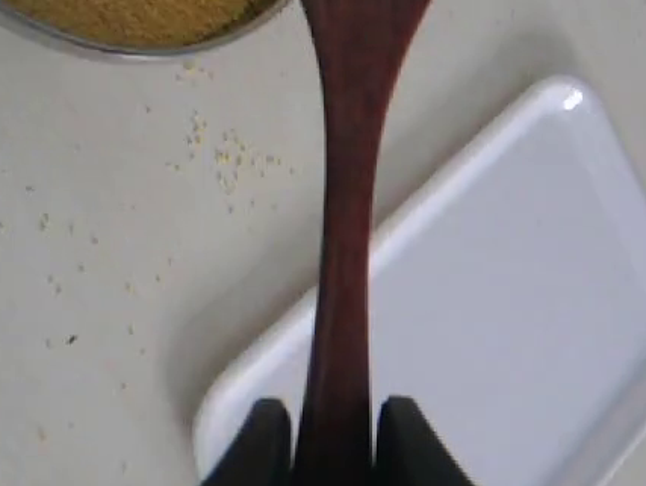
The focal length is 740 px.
Prompt: Give me the range from the camera to the point at column 602, row 153. No need to be exact.
Response: About 387 mm

Prompt: Tell me the distance from the viewpoint to the point at column 504, row 29. No need to be exact.
Response: About 362 mm

Prompt: Identify whichever of the point at column 316, row 18 and the point at column 108, row 90 lies farther from the camera.
Response: The point at column 108, row 90

Prompt: The point at column 99, row 439 is how far from the camera? No need to be exact.
Response: About 280 mm

Prompt: Would you say the point at column 568, row 285 lies more than 200 mm from where the camera is?
Response: Yes

